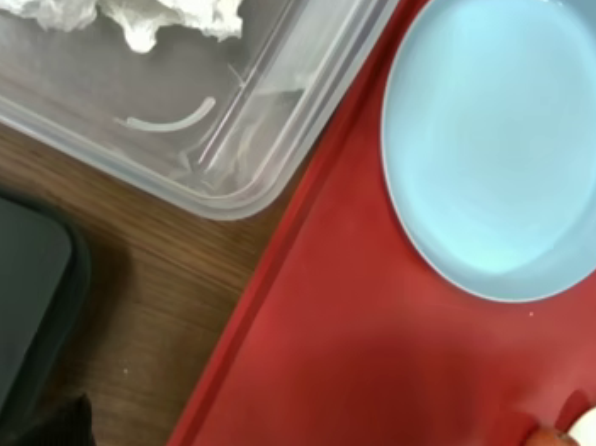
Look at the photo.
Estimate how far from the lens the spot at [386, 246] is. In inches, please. 11.5
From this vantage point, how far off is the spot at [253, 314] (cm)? 27.5
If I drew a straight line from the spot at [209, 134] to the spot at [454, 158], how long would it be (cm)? 13.2
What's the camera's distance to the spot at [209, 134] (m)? 0.257
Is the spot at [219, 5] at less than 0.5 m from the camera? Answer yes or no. Yes
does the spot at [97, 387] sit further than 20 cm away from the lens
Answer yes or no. Yes
